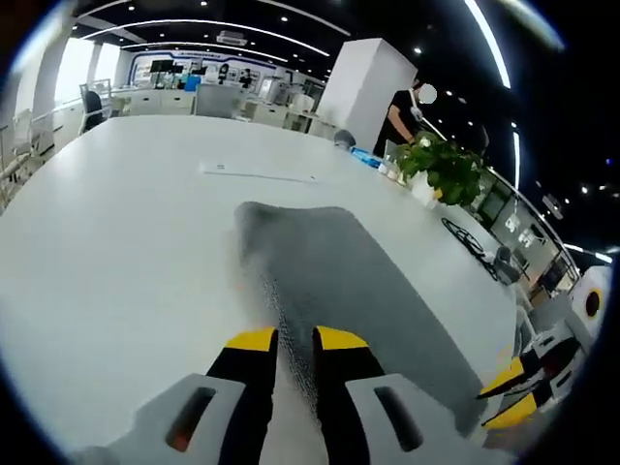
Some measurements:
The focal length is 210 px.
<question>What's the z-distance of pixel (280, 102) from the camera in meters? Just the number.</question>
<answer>2.92</answer>
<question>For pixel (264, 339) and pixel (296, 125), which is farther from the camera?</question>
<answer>pixel (296, 125)</answer>
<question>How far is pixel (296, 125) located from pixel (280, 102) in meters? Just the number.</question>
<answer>1.39</answer>
